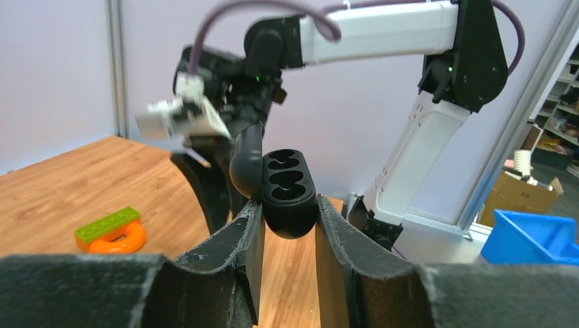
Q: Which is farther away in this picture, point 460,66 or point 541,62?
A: point 541,62
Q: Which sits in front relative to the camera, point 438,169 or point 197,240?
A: point 197,240
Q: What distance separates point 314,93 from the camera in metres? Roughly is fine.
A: 0.74
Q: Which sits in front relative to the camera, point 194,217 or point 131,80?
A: point 194,217
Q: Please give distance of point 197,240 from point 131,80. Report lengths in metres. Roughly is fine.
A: 0.57
